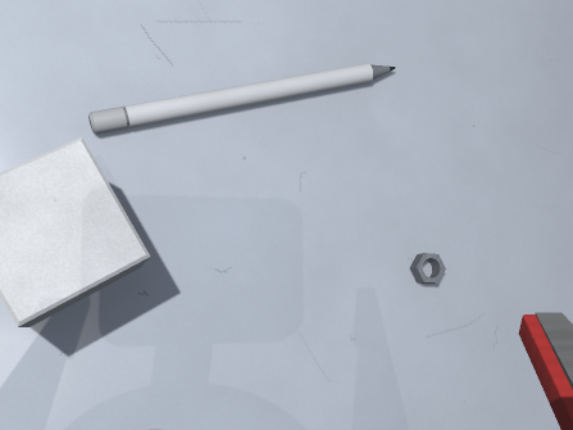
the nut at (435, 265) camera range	27.5 cm.
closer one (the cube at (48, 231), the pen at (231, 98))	The cube.
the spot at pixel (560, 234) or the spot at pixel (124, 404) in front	The spot at pixel (124, 404).
